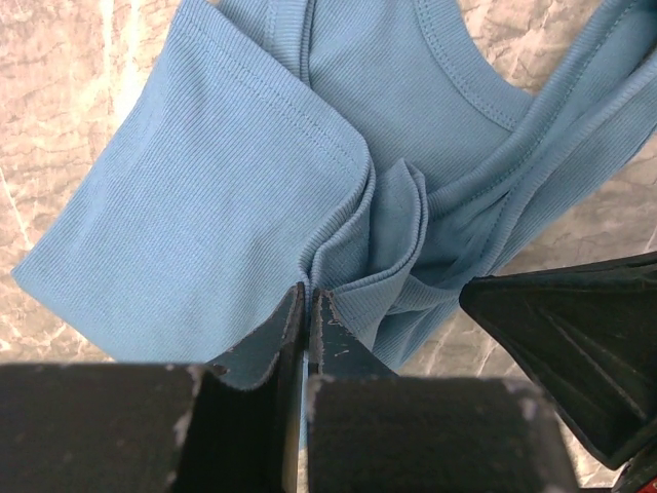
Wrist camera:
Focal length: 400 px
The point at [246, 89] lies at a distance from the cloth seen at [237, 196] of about 0.046 m.
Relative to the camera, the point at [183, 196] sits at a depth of 0.177 m.
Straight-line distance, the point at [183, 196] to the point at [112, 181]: 0.036 m.
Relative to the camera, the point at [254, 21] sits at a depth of 0.182 m.
